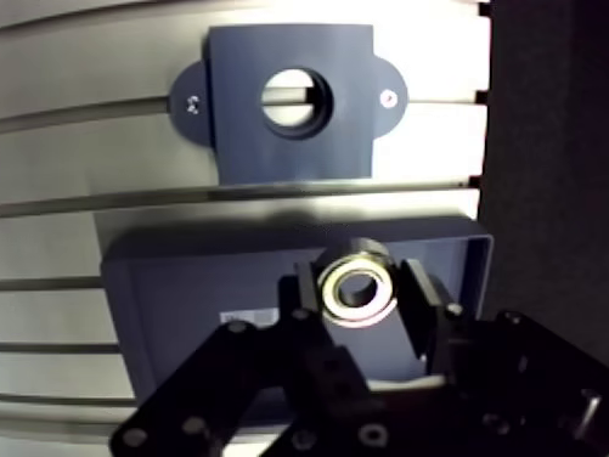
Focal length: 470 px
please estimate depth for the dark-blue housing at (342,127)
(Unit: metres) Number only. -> 0.214
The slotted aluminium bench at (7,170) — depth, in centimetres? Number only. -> 22.1
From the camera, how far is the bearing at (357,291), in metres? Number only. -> 0.182
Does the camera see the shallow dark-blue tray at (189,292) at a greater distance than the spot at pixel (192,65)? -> yes
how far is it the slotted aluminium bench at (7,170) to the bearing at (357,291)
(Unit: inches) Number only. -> 7.8
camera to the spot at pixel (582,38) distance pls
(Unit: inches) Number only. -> 45.6
